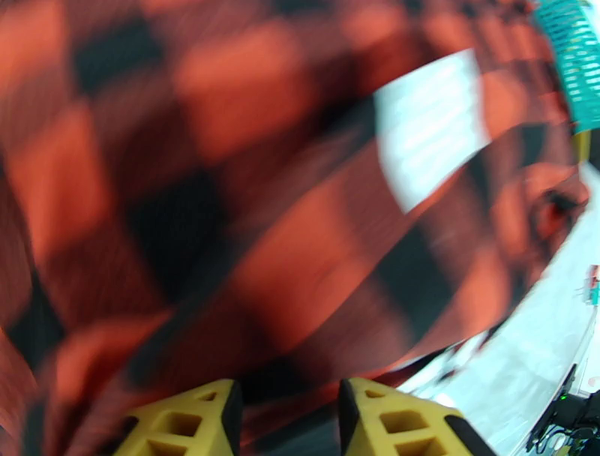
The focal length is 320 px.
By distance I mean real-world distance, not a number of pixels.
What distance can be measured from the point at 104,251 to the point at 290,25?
109 millimetres

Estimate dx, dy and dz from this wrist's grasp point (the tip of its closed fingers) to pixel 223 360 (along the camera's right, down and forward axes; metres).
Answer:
(-0.023, -0.009, 0.001)

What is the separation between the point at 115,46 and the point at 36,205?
6.3 cm

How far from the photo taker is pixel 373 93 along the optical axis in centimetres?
12.8

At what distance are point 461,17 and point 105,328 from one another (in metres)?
0.273

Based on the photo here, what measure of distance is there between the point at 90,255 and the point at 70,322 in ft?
0.082

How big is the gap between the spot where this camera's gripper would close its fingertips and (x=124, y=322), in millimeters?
63

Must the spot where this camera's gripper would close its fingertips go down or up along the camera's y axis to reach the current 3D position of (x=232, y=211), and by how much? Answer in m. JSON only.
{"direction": "up", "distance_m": 0.056}

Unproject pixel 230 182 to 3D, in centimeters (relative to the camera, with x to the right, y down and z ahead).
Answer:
(-2.1, -1.8, 10.7)

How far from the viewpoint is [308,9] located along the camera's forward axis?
0.106 meters

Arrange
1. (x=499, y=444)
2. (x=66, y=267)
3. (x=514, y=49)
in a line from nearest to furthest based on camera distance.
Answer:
(x=66, y=267)
(x=514, y=49)
(x=499, y=444)

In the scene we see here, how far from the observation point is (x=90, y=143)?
0.085 meters

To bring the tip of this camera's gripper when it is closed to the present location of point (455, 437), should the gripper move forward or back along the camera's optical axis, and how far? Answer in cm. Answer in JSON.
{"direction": "back", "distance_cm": 4.0}

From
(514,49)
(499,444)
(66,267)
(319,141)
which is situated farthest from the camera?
(499,444)

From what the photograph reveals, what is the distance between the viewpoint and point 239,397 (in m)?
0.085

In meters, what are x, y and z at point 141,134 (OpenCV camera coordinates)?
(-0.050, -0.033, 0.092)

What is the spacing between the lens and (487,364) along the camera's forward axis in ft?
0.618

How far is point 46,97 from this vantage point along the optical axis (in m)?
0.075

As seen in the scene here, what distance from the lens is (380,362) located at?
0.115 m

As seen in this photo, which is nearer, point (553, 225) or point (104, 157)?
point (104, 157)

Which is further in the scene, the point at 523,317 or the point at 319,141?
the point at 523,317

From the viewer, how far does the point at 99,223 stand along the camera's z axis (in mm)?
90

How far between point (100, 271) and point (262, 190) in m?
0.064

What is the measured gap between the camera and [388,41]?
127mm

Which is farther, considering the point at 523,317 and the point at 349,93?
the point at 523,317

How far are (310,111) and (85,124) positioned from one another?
0.083 m

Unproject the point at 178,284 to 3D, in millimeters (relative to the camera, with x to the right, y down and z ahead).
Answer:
(-38, 17, 102)
